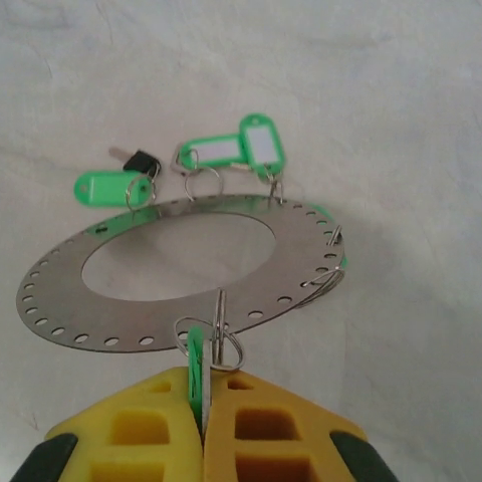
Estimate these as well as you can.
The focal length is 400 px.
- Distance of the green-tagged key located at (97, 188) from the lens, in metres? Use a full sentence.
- Measured from the camera, the green-tagged key located at (97, 188) is 0.240 metres away.
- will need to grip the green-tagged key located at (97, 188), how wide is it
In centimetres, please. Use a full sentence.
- The green-tagged key located at (97, 188) is roughly 2.1 centimetres across.
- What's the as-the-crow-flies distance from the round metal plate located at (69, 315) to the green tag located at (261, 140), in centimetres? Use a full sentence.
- The actual distance between the round metal plate located at (69, 315) and the green tag located at (261, 140) is close to 15.8 centimetres.
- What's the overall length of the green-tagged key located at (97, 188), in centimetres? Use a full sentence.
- The estimate for the length of the green-tagged key located at (97, 188) is 5.0 centimetres.
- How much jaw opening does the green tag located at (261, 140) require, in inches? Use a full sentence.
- For the green tag located at (261, 140), the width is 0.9 inches.
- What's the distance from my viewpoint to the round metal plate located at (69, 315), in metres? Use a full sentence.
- Along the camera's viewing axis, the round metal plate located at (69, 315) is 0.167 metres out.
